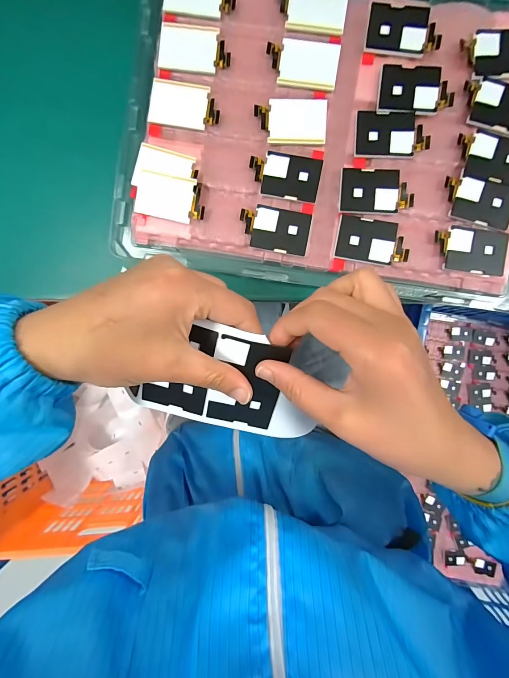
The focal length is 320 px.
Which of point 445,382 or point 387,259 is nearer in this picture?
point 387,259

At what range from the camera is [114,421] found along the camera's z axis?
3.038ft

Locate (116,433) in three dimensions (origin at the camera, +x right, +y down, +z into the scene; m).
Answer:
(-0.403, 0.277, 0.931)

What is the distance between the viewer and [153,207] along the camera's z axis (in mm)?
264

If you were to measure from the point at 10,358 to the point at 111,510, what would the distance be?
769 millimetres

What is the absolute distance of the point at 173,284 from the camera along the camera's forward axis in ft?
0.539

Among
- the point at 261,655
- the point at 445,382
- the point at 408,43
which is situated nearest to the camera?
the point at 261,655

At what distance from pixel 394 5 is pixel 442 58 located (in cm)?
5.6

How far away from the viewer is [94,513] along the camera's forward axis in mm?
762

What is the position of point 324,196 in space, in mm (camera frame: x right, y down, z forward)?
(58, -119, 266)

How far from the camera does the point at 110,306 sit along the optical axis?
0.529 ft

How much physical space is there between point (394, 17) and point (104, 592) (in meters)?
0.468

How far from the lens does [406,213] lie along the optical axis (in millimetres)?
265

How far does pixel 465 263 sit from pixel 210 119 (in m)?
0.239

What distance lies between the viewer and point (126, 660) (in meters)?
0.177

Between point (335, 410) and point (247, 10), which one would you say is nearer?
point (335, 410)

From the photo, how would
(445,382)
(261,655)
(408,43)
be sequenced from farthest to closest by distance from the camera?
(445,382)
(408,43)
(261,655)

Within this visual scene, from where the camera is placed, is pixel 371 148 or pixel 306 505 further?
pixel 306 505

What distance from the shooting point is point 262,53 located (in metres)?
0.257

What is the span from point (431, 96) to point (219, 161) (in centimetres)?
17.8

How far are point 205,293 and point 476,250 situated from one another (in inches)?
8.97

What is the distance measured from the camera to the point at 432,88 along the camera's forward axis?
25.4 centimetres

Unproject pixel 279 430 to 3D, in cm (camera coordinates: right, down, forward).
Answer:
(1.8, 6.8, 23.6)
